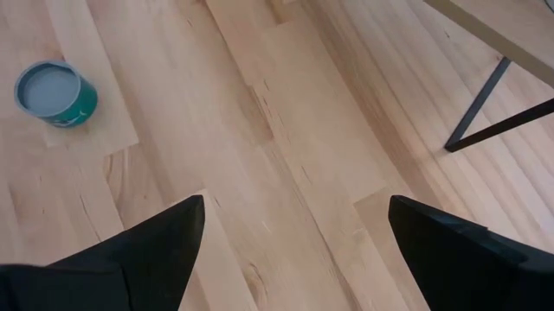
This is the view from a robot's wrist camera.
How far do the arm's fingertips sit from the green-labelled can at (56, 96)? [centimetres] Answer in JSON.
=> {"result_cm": 31.1}
